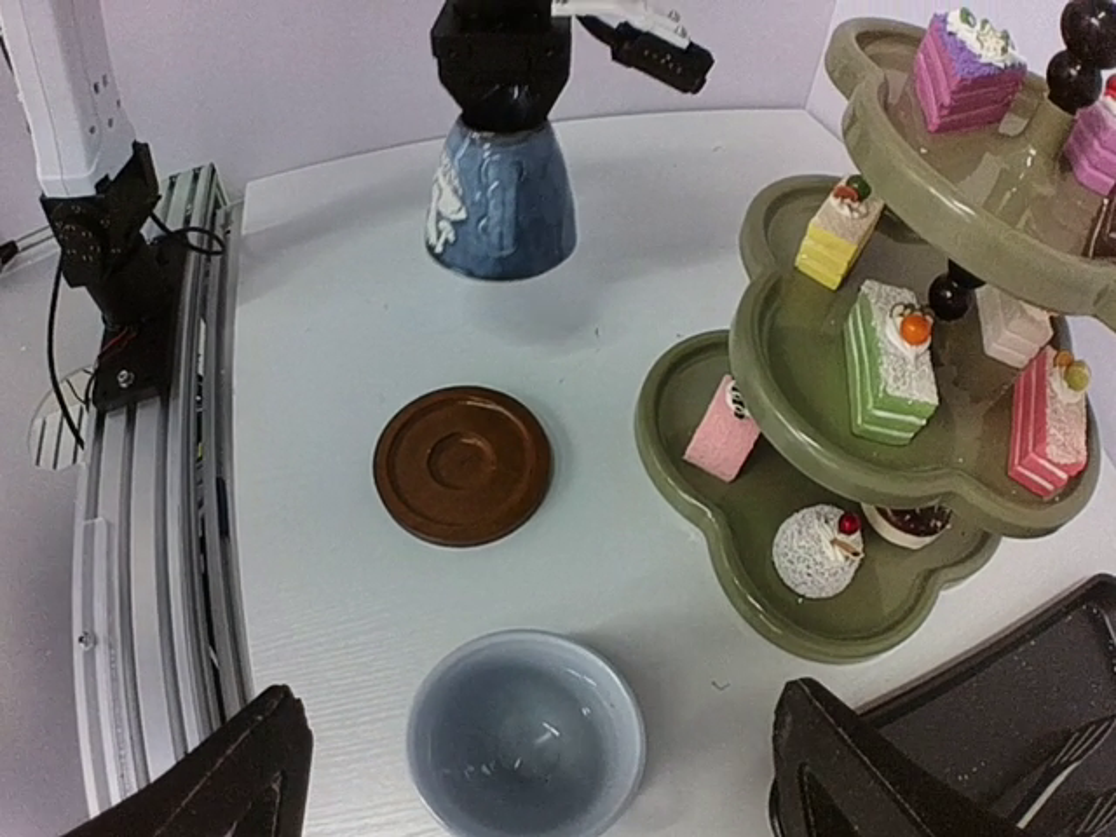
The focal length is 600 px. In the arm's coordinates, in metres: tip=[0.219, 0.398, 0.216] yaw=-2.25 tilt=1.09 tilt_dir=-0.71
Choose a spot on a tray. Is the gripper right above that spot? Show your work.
Tray: at (884, 605)
Where the gripper would land: (528, 770)
Error right in the picture: about 0.217 m
Error up in the picture: about 0.076 m
Picture right, in the arm's axes = (cos(yaw), sin(yaw)) = (cos(-2.25), sin(-2.25)) = (-0.628, -0.778)
Picture up, in the arm's axes = (-sin(yaw), cos(yaw)) = (0.778, -0.628)
Move = error right * picture right + error up * picture up = 0.217 * (-0.628, -0.778) + 0.076 * (0.778, -0.628) = (-0.077, -0.217) m
New position = tip + move = (0.219, 0.398) + (-0.077, -0.217) = (0.142, 0.181) m
Length of the move = sqrt((-0.077)^2 + (-0.217)^2) = 0.230 m
Lined up (within 0.02 m)? 0.230 >= 0.02, so no
